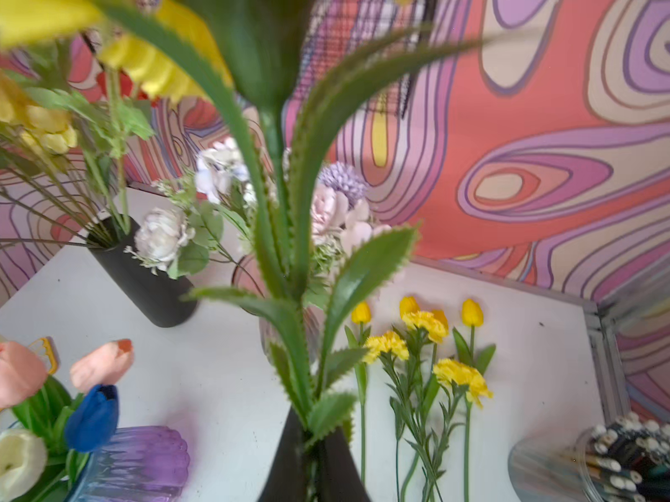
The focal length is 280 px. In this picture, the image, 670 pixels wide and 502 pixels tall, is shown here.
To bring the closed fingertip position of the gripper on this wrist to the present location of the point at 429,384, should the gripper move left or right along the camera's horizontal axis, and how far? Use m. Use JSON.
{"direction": "right", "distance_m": 0.154}

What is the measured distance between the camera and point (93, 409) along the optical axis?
0.642 feet

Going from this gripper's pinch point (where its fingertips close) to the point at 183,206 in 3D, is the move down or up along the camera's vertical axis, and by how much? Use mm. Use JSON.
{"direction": "up", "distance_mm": 97}

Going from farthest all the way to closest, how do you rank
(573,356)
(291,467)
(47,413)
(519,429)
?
(573,356)
(519,429)
(47,413)
(291,467)

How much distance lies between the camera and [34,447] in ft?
0.513

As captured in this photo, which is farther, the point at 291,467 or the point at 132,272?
the point at 132,272

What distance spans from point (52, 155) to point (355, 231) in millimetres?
414

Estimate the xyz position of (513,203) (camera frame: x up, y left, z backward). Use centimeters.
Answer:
(7.5, -29.3, -49.7)

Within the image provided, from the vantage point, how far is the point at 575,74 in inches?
14.04

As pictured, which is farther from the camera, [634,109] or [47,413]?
[634,109]

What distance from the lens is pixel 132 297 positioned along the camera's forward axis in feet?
1.462

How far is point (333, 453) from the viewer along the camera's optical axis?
6.8 cm

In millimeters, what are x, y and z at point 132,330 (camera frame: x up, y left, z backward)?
(-146, 402, -519)

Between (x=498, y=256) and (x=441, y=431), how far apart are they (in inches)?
12.73

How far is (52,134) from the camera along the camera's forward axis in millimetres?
308

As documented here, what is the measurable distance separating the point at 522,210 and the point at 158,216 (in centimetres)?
54.3

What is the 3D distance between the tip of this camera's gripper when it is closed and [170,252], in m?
0.252

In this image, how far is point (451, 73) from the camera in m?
0.394

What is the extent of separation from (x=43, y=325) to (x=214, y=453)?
0.454m

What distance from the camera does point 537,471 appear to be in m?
0.356

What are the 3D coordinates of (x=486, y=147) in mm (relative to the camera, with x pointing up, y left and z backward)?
(147, -226, -447)

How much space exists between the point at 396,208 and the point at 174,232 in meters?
0.422

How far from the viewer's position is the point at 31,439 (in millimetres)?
155

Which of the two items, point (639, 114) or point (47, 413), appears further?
point (639, 114)

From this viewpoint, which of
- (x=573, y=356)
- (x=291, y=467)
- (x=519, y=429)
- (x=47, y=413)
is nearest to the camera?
(x=291, y=467)

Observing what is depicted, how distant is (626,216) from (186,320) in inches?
29.31

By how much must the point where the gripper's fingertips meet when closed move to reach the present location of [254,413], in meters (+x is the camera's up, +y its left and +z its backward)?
(-0.194, 0.123, -0.347)
